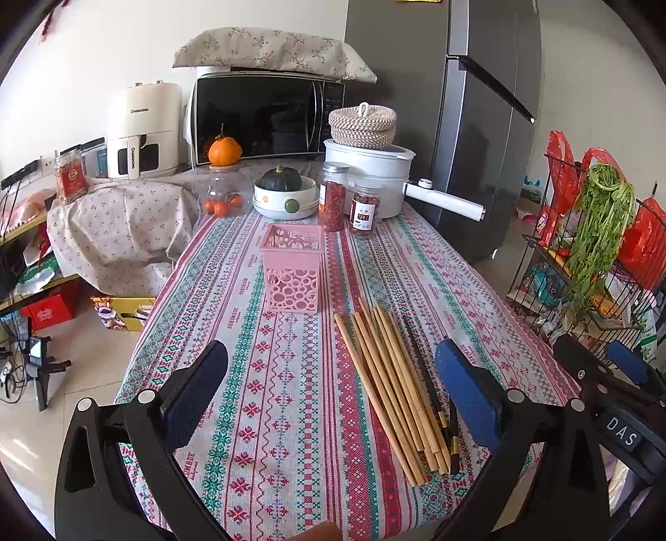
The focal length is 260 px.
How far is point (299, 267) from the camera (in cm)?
30.3
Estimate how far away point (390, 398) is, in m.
0.234
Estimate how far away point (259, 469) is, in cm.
16.5
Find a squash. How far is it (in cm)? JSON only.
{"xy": [281, 179], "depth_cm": 55.4}
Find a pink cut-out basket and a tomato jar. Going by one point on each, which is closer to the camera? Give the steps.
Pink cut-out basket: pixel (294, 282), depth ≈ 31.6 cm
Tomato jar: pixel (334, 173), depth ≈ 49.3 cm
Depths: 31.6 < 49.3
Closer to the camera: pink cut-out basket
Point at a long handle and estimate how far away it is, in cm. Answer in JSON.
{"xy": [463, 207], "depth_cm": 53.3}
